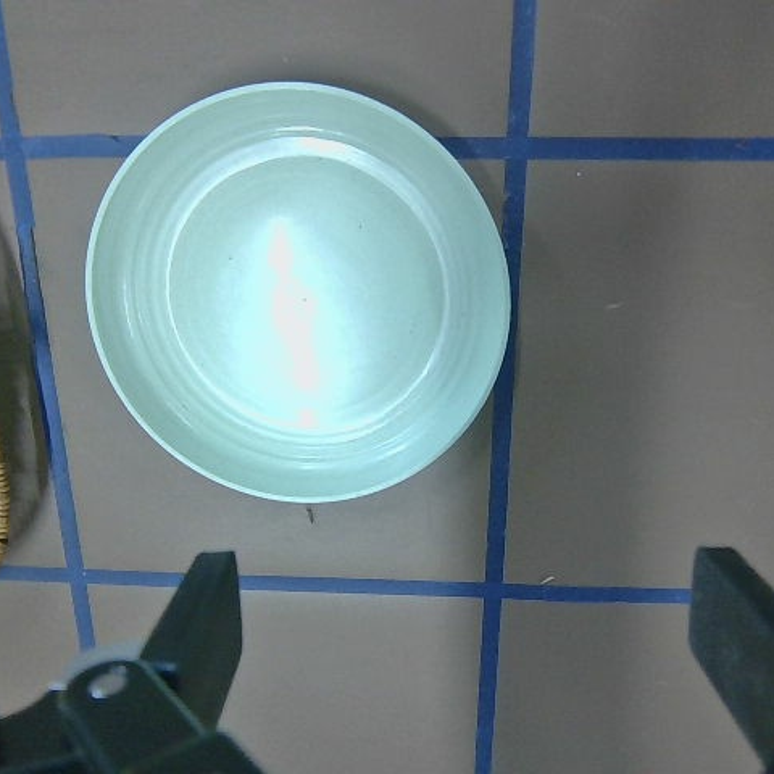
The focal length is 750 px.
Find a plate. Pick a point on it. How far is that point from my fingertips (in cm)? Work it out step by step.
Where the fingertips would meet: at (463, 567), depth: about 15.9 cm
Plate: at (297, 299), depth: about 36.7 cm
Forward = object depth - fingertip depth = 36.7 - 15.9 = 20.8 cm
Right of the fingertips: about -6.6 cm
Down from the fingertips: about -8.0 cm
Total distance = sqrt(forward^2 + right^2 + down^2) = sqrt(20.8^2 + (-6.6)^2 + (-8.0)^2) = 23.2 cm
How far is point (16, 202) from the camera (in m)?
0.366
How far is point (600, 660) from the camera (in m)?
0.432
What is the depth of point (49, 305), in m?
0.382
